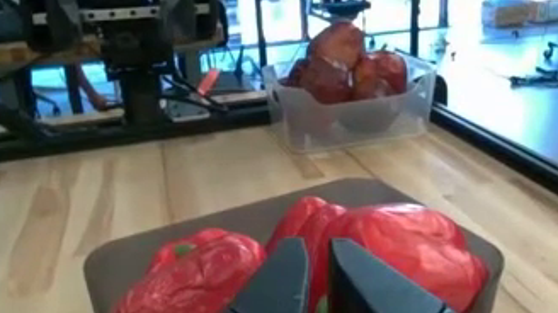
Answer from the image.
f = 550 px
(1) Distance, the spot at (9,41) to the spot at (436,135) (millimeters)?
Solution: 1612
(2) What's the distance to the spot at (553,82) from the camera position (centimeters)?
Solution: 402.7
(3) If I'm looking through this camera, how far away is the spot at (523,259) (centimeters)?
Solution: 42.1
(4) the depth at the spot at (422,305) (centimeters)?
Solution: 7.6
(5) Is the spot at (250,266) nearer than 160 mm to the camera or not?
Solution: Nope
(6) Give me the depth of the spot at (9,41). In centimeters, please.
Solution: 182.5
